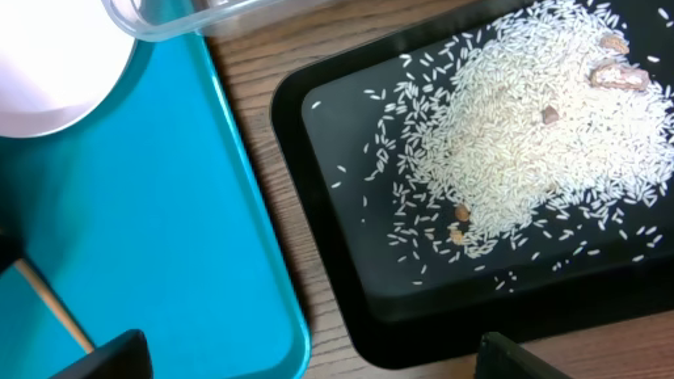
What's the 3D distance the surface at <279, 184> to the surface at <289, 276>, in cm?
approx 6.1 cm
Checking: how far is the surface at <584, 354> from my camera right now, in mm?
Roughly 287 mm from the viewpoint.
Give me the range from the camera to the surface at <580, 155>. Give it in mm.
About 259 mm from the camera.
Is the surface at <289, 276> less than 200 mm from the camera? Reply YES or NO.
NO
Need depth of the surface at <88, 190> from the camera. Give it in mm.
Close to 291 mm.
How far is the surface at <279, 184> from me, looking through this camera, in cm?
The depth is 28.2 cm.
